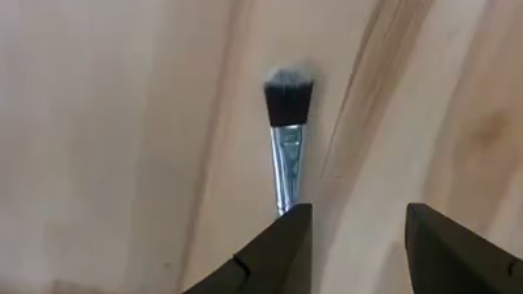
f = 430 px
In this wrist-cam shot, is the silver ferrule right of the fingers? no
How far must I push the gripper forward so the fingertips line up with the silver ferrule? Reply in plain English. 85 mm or so.
